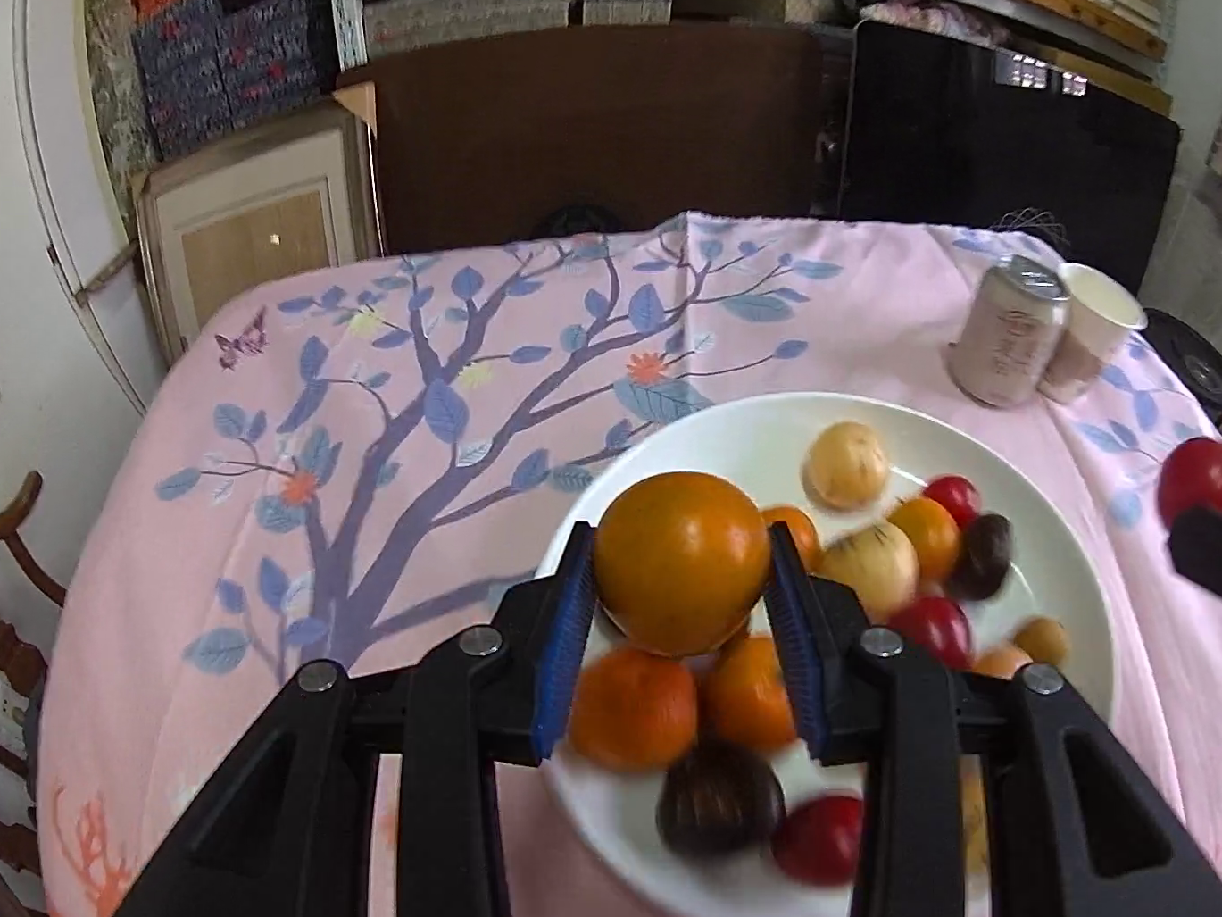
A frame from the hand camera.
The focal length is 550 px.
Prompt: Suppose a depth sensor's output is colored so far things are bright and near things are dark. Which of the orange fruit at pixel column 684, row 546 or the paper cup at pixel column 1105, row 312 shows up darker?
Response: the orange fruit

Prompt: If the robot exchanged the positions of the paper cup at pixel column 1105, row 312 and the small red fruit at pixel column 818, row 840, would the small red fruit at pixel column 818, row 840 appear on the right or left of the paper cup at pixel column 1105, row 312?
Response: right

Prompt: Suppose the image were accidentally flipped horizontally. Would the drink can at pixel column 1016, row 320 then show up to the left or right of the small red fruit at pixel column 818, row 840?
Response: left

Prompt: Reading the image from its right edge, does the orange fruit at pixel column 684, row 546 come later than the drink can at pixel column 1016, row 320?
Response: yes

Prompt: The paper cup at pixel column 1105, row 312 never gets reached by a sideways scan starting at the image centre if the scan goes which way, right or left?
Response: left

